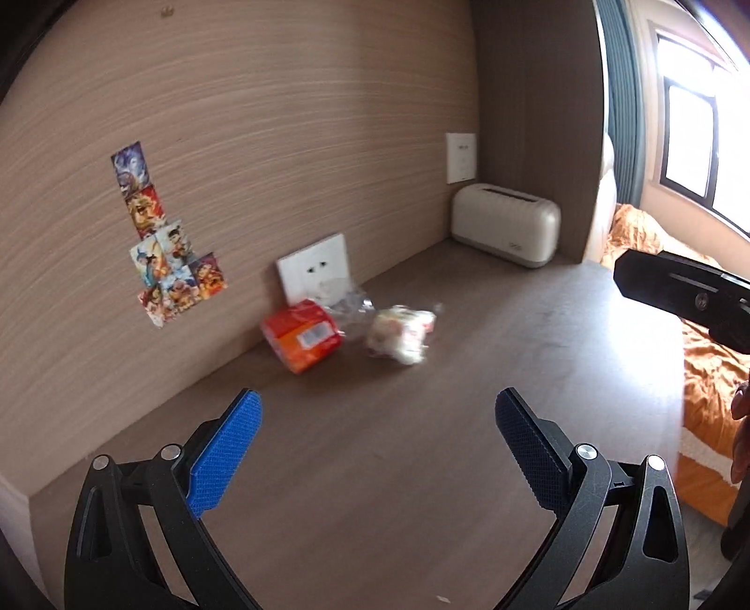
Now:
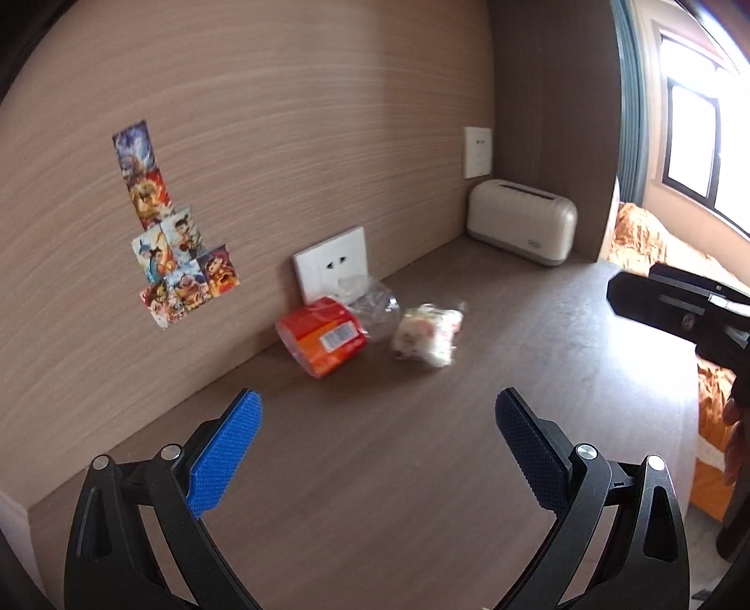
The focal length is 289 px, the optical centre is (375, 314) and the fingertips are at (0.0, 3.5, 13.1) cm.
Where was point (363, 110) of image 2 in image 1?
[342, 123]
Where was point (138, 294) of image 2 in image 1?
[135, 297]
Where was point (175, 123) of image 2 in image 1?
[167, 143]
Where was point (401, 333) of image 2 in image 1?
[373, 332]
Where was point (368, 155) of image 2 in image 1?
[346, 165]
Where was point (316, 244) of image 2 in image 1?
[298, 250]
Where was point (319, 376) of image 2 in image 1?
[298, 371]
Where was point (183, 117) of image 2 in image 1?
[173, 137]
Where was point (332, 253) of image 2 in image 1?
[312, 258]
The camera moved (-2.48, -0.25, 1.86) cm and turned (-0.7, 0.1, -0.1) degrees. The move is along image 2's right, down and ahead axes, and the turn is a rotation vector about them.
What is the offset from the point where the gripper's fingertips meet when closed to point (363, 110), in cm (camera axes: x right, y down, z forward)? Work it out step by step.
Same point in image 1: (342, 123)
Lens distortion: too large to triangulate
Estimated depth ≈ 23.7 cm
Right of the camera ≈ -1.2 cm
Down from the camera ≈ -20.4 cm
From the fingertips = (right, down, depth) - fingertips = (-1.2, -20.4, 23.7) - (0.0, 3.5, 13.1) = (-1.2, -23.9, 10.6) cm
Between the fingers? no
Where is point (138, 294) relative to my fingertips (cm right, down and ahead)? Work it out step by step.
Same point in image 1: (135, 297)
Lens distortion: too large to triangulate
Estimated depth ≈ 16.9 cm
Right of the camera ≈ -18.7 cm
Down from the camera ≈ -1.6 cm
From the fingertips = (right, down, depth) - fingertips = (-18.7, -1.6, 16.9) - (0.0, 3.5, 13.1) = (-18.7, -5.1, 3.8) cm
Between the fingers? no
